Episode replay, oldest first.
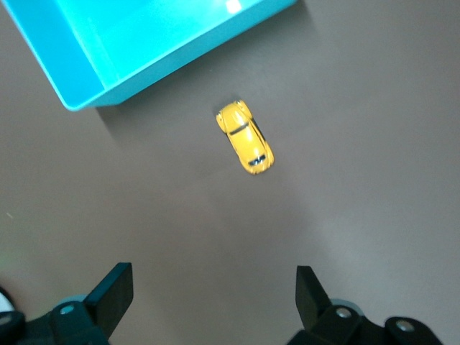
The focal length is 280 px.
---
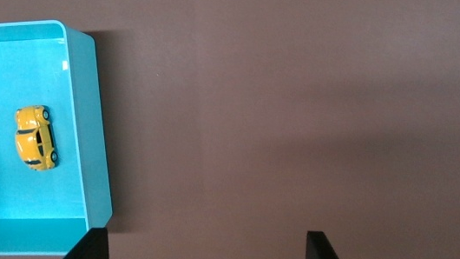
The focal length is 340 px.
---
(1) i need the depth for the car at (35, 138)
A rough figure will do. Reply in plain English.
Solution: Along the camera's viewing axis, the car at (35, 138) is 52cm out.
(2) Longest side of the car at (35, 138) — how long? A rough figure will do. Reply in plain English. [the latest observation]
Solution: The longest visible dimension of the car at (35, 138) is 10cm.
